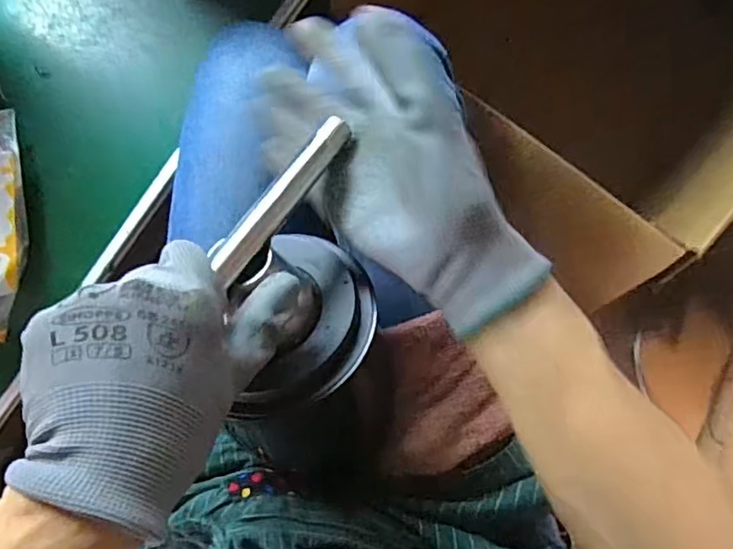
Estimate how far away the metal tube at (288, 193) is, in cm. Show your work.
Edges: (343, 121), (216, 276)
Actual size ≈ 10.7 cm
Apparent size = sqrt((343 - 216)^2 + (276 - 121)^2) = 200 px
Focal length ≈ 600 px
Depth = focal length * actual size / apparent size = 600 * 10.7 / 200 = 32.1 cm
